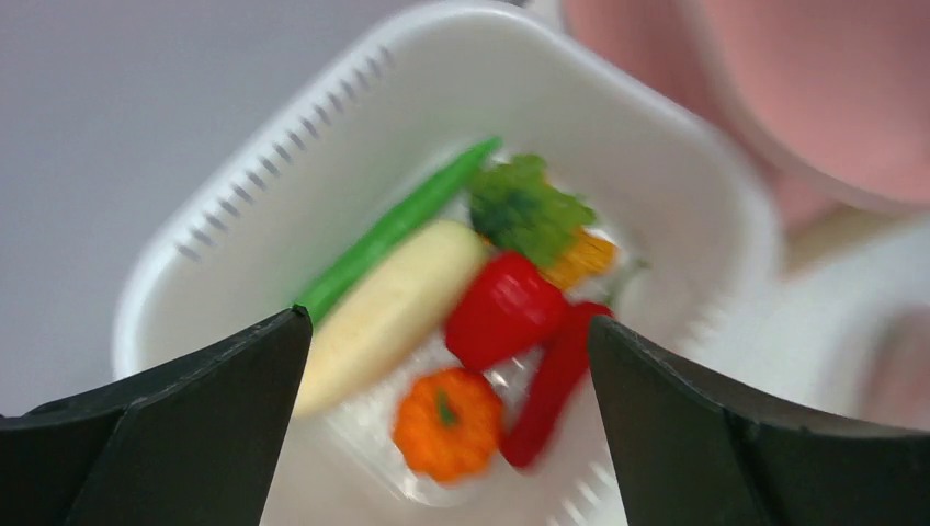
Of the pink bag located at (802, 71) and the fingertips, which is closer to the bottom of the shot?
the fingertips
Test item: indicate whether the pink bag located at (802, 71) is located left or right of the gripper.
right
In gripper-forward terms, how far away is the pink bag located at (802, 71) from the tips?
around 14.0 centimetres
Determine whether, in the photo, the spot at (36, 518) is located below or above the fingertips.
below
